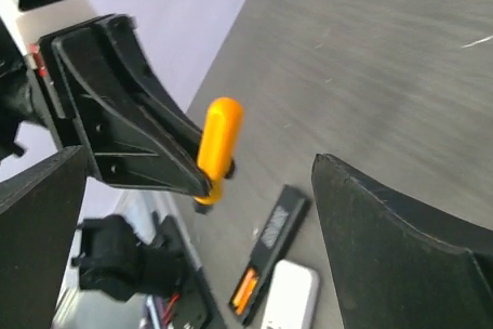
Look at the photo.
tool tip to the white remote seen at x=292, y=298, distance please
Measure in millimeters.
The gap is 296 mm.
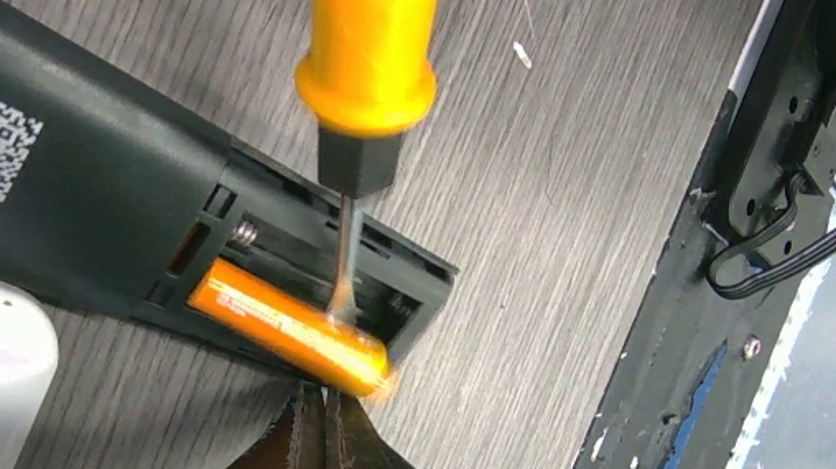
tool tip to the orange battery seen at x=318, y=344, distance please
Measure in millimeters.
The gap is 32 mm.
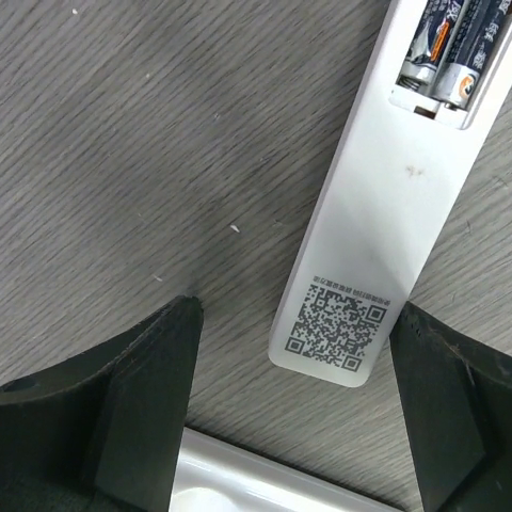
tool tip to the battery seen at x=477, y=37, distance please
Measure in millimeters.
The gap is 98 mm.
